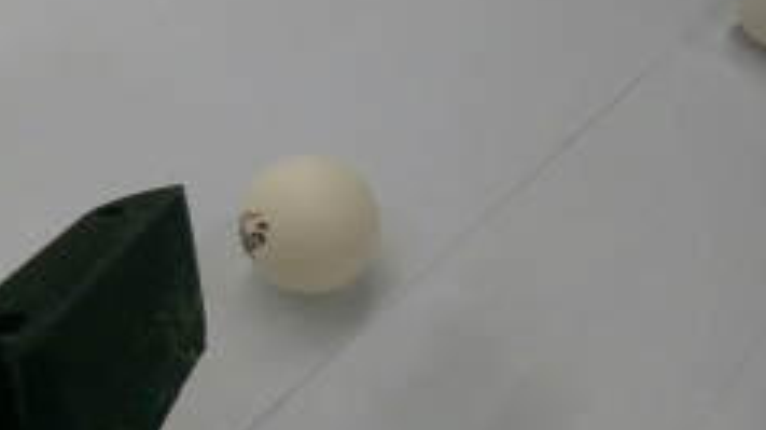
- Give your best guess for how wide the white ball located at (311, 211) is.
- The real width of the white ball located at (311, 211) is roughly 3.7 centimeters.
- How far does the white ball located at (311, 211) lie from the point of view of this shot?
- In camera coordinates, the white ball located at (311, 211) has a depth of 18.8 centimeters.
